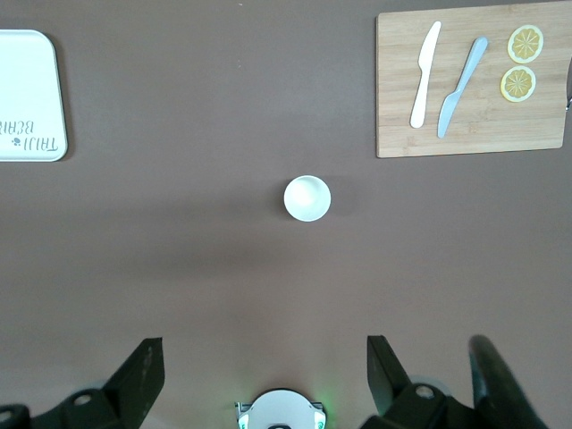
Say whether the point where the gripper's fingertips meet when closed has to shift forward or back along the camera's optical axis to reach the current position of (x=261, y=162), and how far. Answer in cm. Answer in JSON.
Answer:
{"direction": "forward", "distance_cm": 47.4}

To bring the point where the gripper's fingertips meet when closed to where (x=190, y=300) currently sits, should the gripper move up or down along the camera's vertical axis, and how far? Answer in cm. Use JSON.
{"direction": "down", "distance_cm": 11.2}

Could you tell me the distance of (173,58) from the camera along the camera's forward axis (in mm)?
601

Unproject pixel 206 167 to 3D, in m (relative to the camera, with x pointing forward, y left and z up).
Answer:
(0.641, 0.152, 0.090)

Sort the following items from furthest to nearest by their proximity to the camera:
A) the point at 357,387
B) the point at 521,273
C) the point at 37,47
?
the point at 357,387, the point at 521,273, the point at 37,47

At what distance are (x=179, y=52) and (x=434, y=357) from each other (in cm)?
77.4

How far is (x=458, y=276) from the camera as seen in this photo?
2.232 ft

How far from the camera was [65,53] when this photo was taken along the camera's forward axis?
600mm

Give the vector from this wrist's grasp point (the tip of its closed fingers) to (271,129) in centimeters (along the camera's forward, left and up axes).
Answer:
(46.1, 2.0, 21.6)

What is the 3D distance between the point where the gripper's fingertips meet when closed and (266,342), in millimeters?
590

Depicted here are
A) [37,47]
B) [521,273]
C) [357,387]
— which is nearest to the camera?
[37,47]

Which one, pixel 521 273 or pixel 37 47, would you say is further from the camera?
pixel 521 273

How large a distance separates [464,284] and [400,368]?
25.66 inches

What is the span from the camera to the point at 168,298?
2.291 feet

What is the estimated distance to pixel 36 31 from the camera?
586mm

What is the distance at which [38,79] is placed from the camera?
0.606 m

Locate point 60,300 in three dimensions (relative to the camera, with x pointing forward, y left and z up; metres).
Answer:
(0.702, 0.467, -0.174)

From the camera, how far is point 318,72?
603 mm

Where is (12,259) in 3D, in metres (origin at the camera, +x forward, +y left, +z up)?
(0.684, 0.550, -0.087)

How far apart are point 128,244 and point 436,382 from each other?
70.1 cm

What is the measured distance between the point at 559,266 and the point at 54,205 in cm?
99.1

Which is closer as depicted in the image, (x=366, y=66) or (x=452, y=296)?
(x=366, y=66)

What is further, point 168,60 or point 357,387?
point 357,387

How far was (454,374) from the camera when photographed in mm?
728

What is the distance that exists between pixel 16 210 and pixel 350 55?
2.266 ft

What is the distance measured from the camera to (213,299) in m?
0.697

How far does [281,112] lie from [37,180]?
18.92 inches
